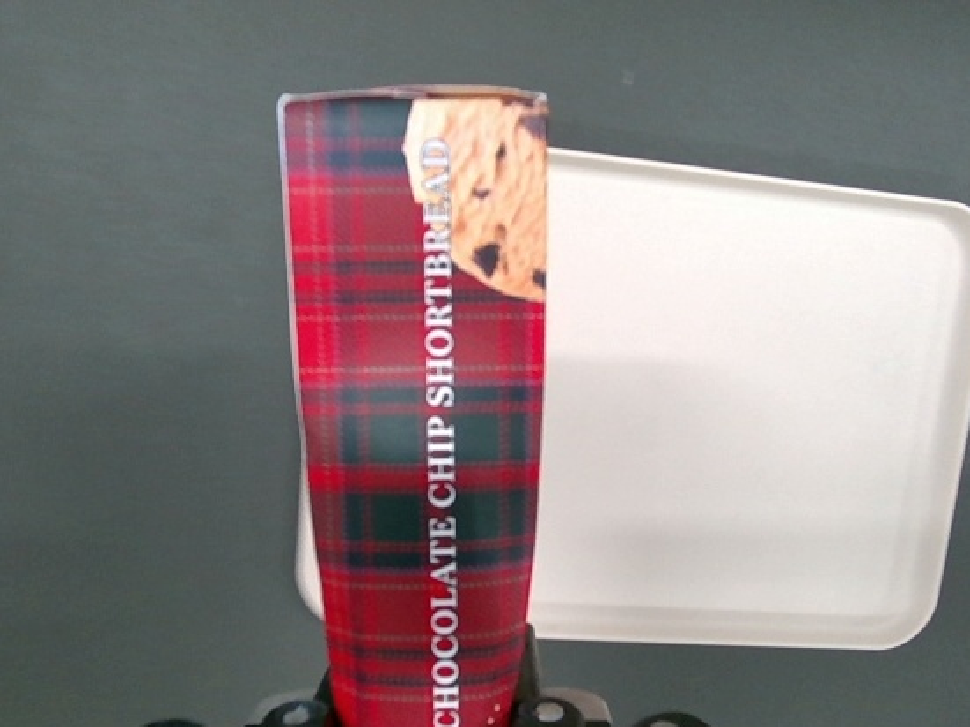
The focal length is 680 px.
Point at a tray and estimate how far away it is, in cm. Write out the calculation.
Location: (761, 423)
Edge pixels: (755, 646), (775, 178)
Size in pixels = sqrt((775 - 755)^2 + (646 - 178)^2) = 468 px
Real size ≈ 27.8 cm
Depth = focal length * real size / size in pixels = 680 * 27.8 / 468 = 40.4 cm
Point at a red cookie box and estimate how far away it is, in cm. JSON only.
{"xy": [426, 442], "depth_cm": 10.2}
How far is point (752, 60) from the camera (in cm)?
37.7
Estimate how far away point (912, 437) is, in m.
0.413
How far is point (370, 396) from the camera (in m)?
0.100
